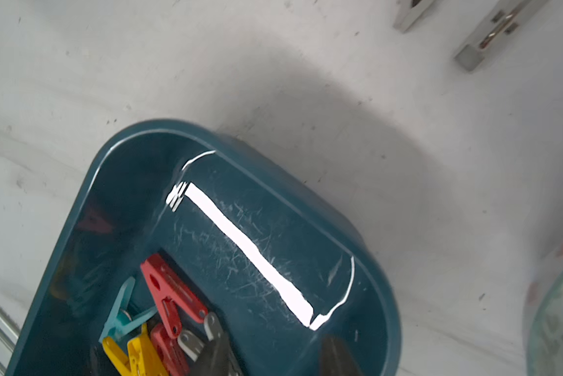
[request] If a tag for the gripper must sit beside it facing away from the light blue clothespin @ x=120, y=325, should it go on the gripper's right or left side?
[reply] Right
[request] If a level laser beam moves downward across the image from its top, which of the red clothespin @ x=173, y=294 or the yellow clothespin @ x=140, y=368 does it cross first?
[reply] The red clothespin
